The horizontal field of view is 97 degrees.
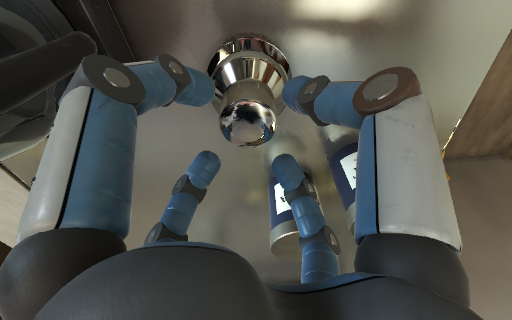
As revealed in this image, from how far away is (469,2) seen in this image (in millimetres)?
195

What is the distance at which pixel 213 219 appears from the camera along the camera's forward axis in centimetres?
40.7

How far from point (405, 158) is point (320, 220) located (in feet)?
0.36

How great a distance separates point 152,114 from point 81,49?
0.443 feet

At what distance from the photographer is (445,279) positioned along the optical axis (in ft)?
0.15

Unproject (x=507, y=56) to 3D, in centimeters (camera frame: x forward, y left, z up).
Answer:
(110.8, -123.5, 50.8)

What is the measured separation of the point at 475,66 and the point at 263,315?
32.2 centimetres

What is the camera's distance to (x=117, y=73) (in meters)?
0.08

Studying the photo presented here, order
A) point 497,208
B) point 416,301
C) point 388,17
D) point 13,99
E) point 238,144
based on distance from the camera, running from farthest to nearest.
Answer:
1. point 497,208
2. point 388,17
3. point 238,144
4. point 13,99
5. point 416,301

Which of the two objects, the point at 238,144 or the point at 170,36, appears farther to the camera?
the point at 170,36

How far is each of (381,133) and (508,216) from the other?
1.75m

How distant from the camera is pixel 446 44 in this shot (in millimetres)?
217

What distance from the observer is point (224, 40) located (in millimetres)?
213

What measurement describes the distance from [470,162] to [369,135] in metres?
1.99

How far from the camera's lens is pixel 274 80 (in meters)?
0.19

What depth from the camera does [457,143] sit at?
146.5 centimetres

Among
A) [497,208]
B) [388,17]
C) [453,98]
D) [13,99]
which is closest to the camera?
[13,99]

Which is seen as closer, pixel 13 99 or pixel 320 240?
pixel 13 99

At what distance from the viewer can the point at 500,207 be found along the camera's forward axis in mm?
1240

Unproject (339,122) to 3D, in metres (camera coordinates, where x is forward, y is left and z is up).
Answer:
(0.104, -0.039, 0.017)

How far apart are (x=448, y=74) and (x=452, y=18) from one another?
5.6 cm

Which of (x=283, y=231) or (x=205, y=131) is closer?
(x=283, y=231)

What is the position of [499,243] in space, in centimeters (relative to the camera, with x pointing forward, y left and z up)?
(110.3, -119.0, -40.8)
